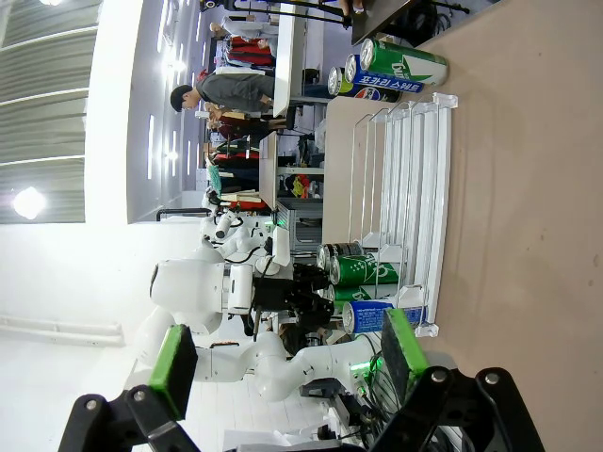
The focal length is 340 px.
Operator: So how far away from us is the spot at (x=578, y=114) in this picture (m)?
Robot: It's roughly 0.25 metres from the lens.
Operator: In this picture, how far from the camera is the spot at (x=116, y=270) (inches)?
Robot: Its depth is about 153 inches.
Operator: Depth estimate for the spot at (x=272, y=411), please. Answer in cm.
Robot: Looks like 324 centimetres.
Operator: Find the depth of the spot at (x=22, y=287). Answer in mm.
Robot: It's roughly 3535 millimetres from the lens.
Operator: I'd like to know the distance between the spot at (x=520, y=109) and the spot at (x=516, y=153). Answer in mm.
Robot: The distance is about 54 millimetres.
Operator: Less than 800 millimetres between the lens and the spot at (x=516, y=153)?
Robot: yes
